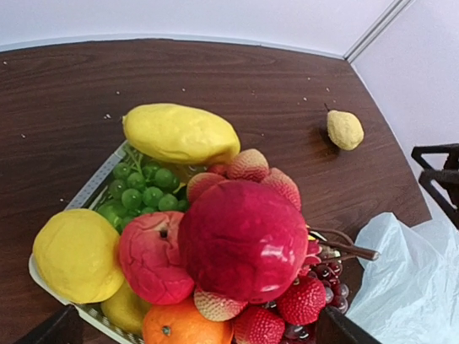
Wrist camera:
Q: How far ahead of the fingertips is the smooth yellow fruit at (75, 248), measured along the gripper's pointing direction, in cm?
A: approximately 8.6 centimetres
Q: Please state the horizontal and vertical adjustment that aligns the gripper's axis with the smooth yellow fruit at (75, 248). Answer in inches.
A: 3.5 inches left, 1.4 inches down
